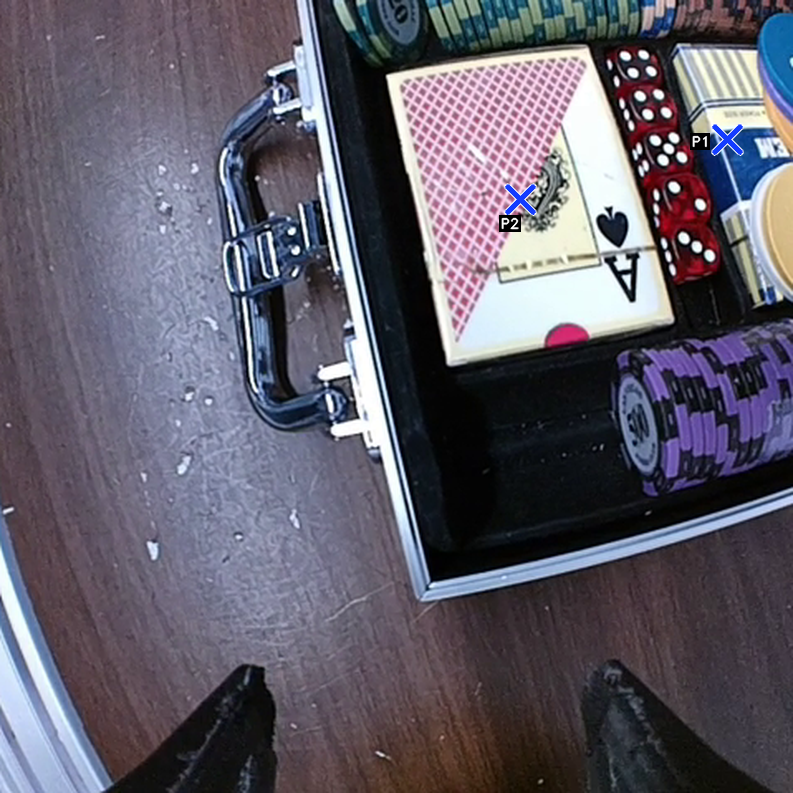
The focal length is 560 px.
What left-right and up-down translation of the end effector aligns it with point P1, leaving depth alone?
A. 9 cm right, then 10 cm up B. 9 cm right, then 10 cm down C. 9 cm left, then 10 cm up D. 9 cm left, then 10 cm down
A
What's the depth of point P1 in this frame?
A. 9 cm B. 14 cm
B
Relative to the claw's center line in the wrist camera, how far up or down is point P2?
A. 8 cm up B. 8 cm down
A
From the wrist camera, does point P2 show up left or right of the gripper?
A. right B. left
A
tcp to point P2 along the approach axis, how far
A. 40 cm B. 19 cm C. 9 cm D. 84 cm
C
